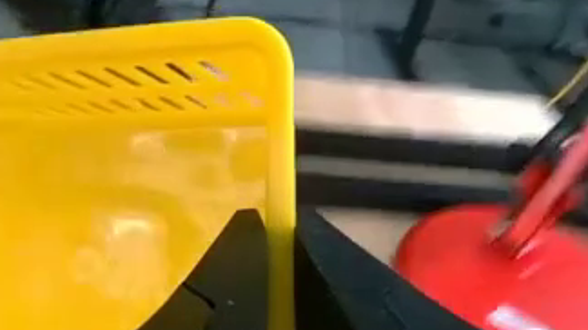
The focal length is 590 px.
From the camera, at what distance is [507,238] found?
35.3cm

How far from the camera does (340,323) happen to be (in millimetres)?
68

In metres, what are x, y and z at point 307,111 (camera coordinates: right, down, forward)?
(0.010, -0.043, 0.468)

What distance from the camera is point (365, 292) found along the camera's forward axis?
0.07 m

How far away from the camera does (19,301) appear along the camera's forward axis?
0.16 m

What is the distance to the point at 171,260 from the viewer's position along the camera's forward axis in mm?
158

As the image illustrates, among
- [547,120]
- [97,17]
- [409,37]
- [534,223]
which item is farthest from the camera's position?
[409,37]

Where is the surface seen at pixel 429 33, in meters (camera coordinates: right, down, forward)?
(0.647, -0.643, 2.917)

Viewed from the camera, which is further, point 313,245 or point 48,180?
point 48,180

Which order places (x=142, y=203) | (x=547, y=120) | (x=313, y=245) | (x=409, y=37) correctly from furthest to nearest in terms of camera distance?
(x=409, y=37) → (x=547, y=120) → (x=142, y=203) → (x=313, y=245)

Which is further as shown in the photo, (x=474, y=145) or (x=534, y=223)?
(x=474, y=145)

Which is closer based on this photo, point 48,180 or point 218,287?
point 218,287

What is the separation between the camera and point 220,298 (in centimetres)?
7.0

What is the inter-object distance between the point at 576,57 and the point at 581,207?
2840 millimetres

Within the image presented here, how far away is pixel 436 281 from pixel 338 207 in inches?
3.65

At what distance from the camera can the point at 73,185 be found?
0.528ft

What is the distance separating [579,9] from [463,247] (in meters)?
3.02

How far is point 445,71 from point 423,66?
93mm

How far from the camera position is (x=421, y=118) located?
498 millimetres

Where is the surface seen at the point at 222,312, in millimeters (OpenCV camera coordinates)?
(-8, 17, 67)

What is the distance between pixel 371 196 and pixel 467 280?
0.315 ft

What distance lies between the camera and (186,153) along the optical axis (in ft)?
0.52

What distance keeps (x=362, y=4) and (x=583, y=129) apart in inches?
107.76
